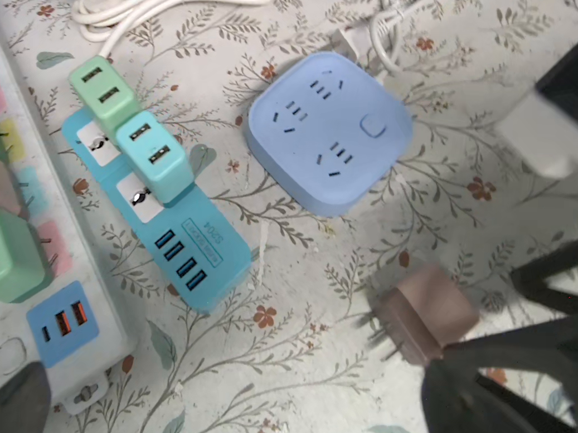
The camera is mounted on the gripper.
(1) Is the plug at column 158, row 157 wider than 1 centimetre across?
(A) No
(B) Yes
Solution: B
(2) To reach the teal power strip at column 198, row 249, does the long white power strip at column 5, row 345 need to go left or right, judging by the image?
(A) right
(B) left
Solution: A
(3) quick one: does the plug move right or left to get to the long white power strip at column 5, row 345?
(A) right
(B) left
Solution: B
